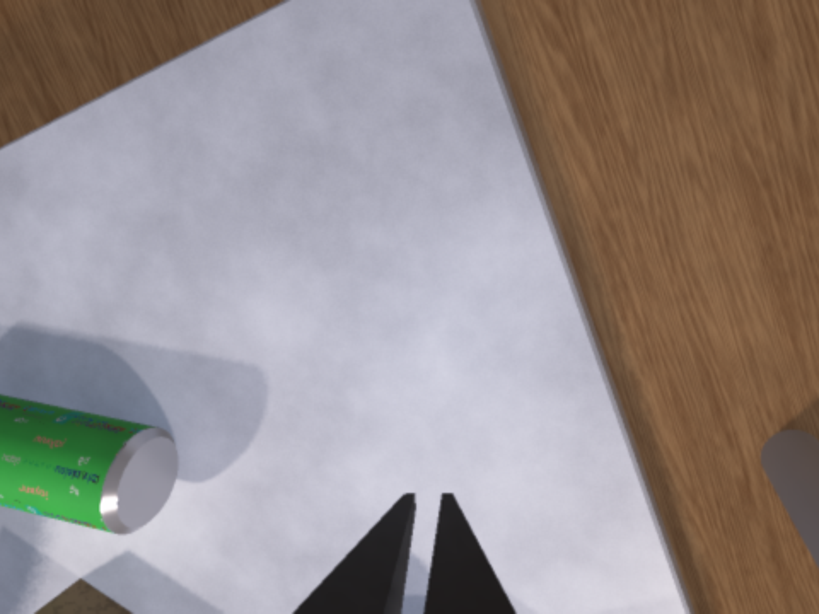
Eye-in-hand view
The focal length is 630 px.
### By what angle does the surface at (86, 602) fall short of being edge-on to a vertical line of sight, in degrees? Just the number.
0

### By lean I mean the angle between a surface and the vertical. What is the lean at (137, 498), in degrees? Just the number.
0

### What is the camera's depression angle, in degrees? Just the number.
69

